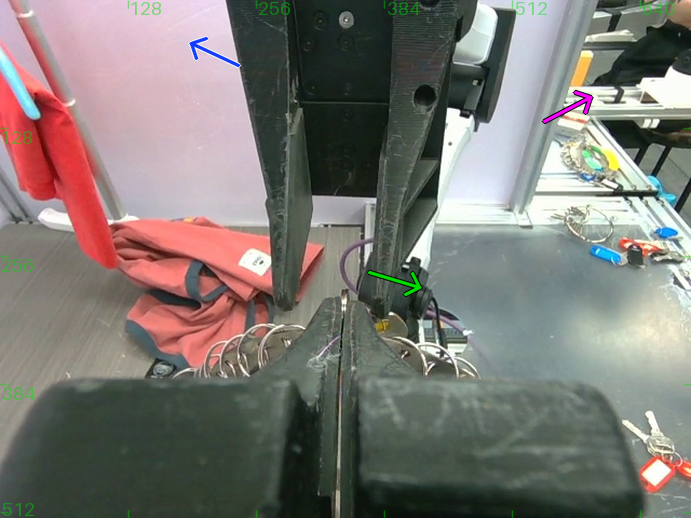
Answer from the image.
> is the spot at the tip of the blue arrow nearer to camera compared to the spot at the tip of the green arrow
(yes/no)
No.
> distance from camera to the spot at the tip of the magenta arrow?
Approx. 111.6cm.
